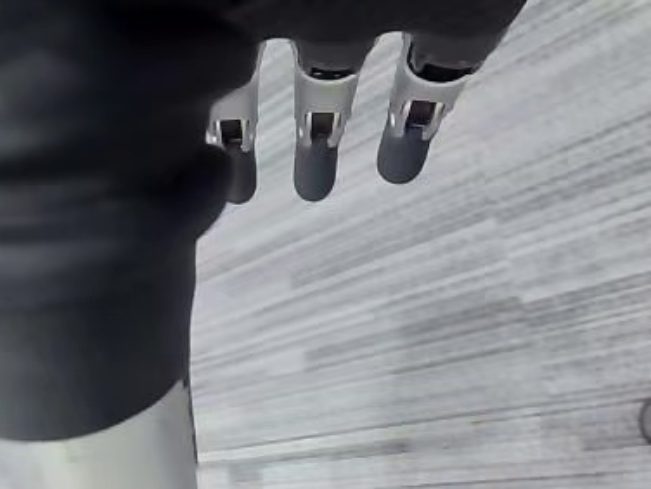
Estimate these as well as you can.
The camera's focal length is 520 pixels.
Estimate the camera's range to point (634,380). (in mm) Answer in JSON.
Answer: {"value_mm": 536}
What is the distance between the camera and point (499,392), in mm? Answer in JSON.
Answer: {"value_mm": 592}
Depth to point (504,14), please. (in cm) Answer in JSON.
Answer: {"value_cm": 9.6}
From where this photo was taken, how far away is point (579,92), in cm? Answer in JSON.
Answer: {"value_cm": 61.1}
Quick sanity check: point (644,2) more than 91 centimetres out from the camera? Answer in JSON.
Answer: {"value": false}
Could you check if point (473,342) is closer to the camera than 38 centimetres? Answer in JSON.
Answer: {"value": false}
